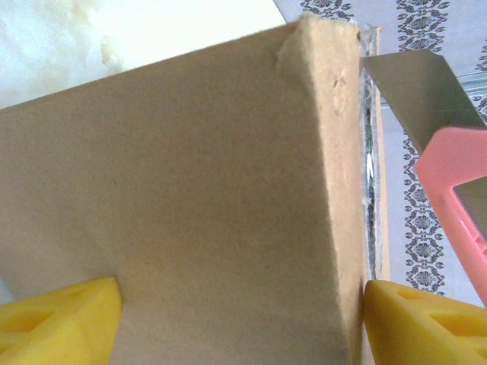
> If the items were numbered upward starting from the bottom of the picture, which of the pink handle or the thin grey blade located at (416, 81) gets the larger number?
the thin grey blade
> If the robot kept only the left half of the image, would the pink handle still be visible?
no
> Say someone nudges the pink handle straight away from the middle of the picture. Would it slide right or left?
right
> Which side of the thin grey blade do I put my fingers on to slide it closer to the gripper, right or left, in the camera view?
right
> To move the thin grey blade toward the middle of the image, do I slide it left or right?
left
